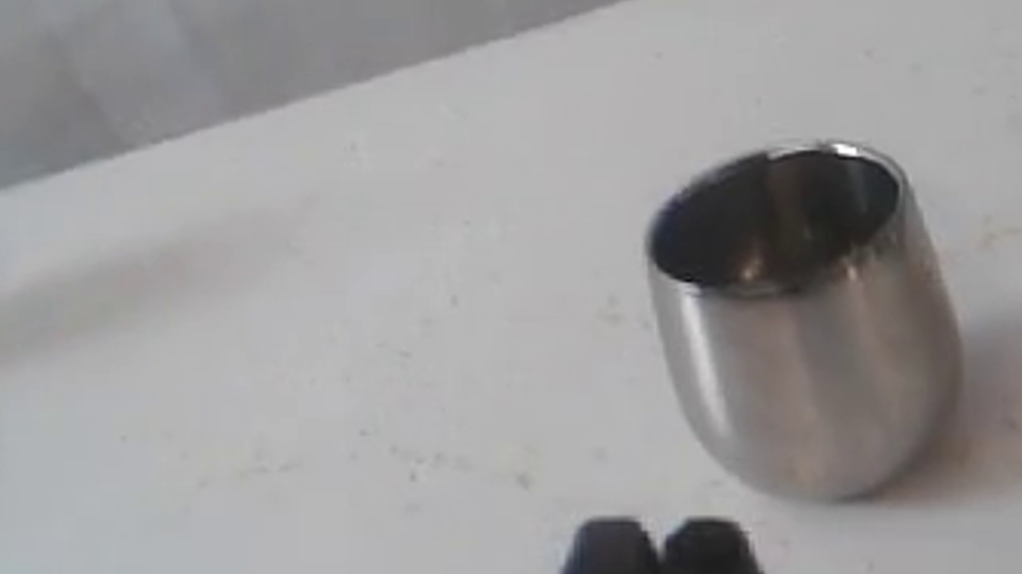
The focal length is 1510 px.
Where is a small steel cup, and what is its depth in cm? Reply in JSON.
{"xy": [787, 326], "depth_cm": 34.2}
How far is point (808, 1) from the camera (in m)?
0.648
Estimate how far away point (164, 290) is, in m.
0.603
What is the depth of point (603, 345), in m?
0.474
